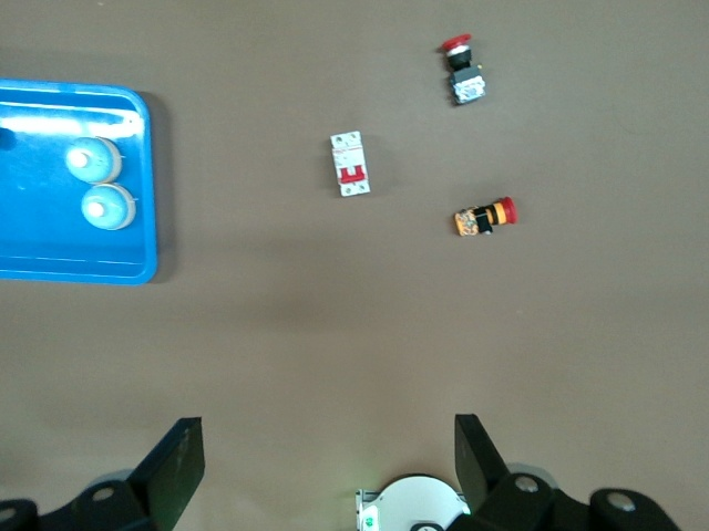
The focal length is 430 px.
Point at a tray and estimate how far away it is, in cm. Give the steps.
Position in the image: (48, 240)
Edge pixels: (78, 84), (78, 281)
Size in pixels = 281 - 84 = 197 px
Physical size ≈ 26.1 cm
Distance = focal length * physical size / size in pixels = 430 * 26.1 / 197 = 57.0 cm
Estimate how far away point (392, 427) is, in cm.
68.1
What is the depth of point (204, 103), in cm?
56.9
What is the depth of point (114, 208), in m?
0.572
